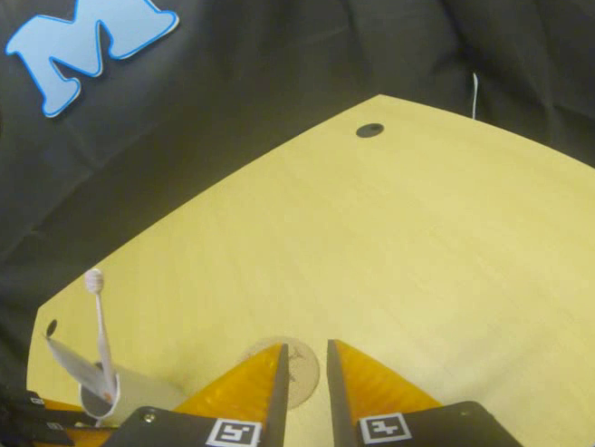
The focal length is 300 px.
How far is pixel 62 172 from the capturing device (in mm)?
504

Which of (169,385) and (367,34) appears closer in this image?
(169,385)

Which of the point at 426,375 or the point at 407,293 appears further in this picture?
the point at 407,293

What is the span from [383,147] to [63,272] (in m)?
0.893

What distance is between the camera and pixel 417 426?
62 mm

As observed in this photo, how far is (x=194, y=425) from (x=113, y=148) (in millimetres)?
624

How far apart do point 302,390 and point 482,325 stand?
167 millimetres

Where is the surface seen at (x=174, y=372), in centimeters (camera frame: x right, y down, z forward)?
(-14.2, 19.2, 28.2)

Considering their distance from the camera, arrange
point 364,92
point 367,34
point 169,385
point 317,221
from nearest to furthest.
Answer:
point 169,385
point 317,221
point 367,34
point 364,92

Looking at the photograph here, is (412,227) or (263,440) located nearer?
(263,440)

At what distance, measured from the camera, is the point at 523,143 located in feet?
1.113

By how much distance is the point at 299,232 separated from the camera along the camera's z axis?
0.396 meters

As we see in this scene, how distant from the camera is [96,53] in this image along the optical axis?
37.4 cm

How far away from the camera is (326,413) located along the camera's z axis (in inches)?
7.74

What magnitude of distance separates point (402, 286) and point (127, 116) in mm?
578

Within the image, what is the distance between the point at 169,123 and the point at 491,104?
2.457 feet

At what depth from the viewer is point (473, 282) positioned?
236 mm

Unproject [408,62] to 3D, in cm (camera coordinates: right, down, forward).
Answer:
(26.4, -43.8, 57.8)

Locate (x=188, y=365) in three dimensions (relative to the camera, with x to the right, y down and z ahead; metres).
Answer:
(-0.123, 0.180, 0.284)

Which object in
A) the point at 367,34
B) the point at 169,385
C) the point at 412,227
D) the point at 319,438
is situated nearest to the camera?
the point at 319,438

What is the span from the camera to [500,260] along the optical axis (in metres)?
0.238

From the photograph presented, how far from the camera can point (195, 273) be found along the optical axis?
1.386ft

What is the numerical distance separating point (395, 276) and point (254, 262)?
0.608ft
